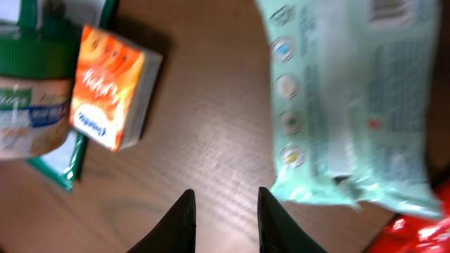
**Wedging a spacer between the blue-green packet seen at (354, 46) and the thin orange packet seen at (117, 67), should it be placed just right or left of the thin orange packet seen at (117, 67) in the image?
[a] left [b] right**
b

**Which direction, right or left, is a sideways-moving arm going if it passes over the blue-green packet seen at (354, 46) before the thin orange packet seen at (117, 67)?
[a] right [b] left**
b

